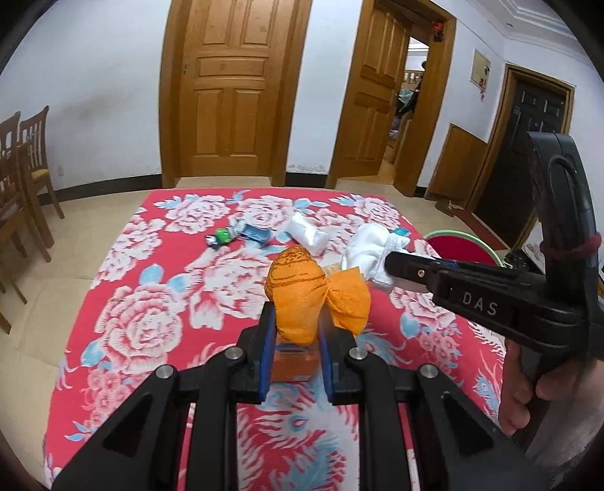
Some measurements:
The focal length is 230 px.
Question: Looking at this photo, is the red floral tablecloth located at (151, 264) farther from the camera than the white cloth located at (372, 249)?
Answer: yes

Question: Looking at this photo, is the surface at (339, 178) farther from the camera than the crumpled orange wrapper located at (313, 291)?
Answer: yes

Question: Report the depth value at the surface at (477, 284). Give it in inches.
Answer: 2.9 inches.

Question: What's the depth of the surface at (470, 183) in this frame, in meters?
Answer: Depth: 2.091 meters.

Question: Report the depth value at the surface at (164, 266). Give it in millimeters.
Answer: The surface at (164, 266) sits about 261 millimeters away.

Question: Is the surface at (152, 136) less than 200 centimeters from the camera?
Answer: yes

